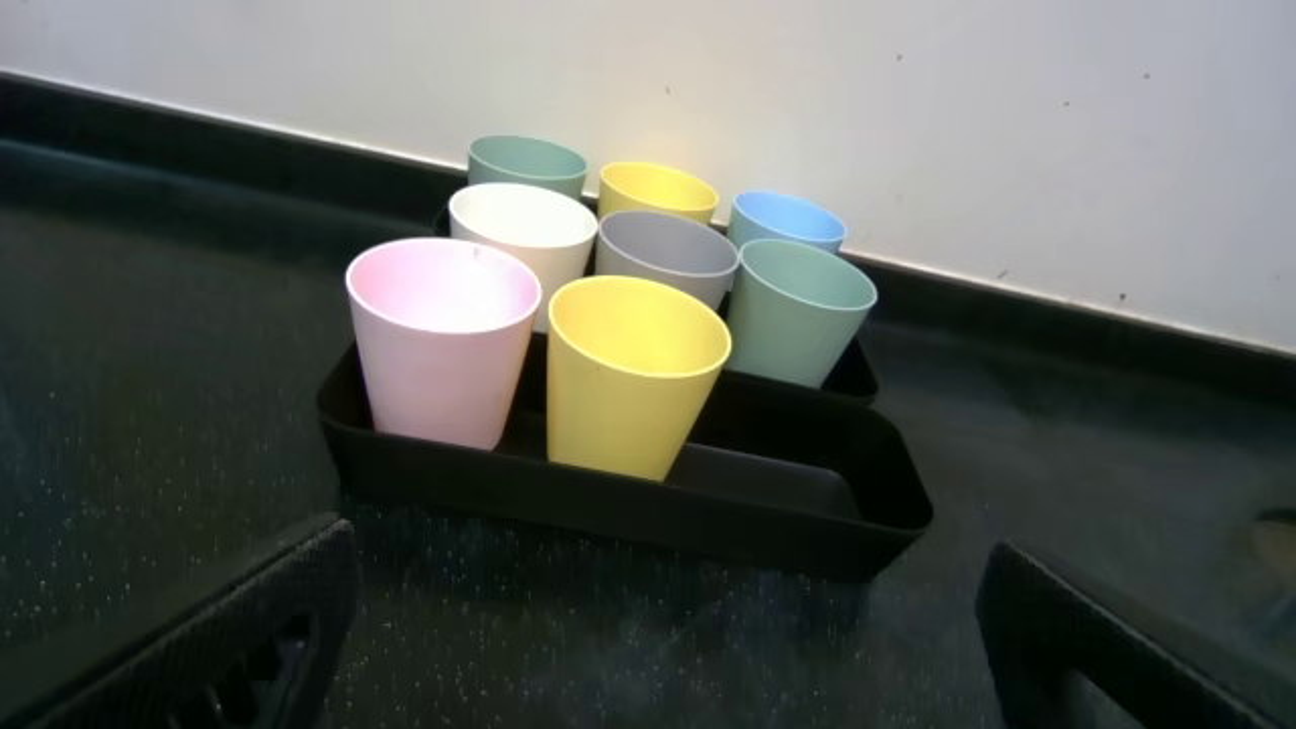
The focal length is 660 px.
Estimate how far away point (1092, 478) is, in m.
0.410
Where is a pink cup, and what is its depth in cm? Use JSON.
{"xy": [442, 292], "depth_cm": 29.2}
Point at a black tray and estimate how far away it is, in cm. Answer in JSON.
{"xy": [821, 474], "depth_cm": 35.5}
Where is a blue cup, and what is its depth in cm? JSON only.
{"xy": [776, 215], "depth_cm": 44.2}
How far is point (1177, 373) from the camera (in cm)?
53.1
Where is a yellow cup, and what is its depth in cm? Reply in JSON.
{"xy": [640, 343], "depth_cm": 30.2}
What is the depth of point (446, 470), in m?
0.259
